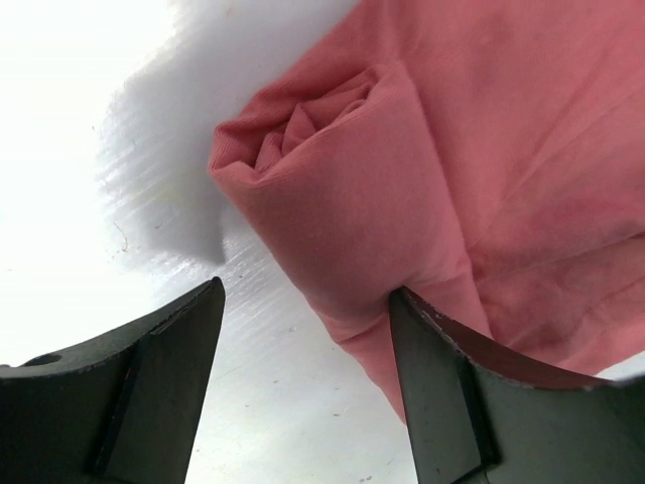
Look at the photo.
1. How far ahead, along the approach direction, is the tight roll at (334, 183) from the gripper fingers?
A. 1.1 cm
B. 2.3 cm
A
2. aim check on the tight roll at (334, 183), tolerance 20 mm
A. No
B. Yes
A
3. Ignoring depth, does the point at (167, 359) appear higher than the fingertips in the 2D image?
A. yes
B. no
B
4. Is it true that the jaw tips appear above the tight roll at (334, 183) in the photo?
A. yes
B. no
B
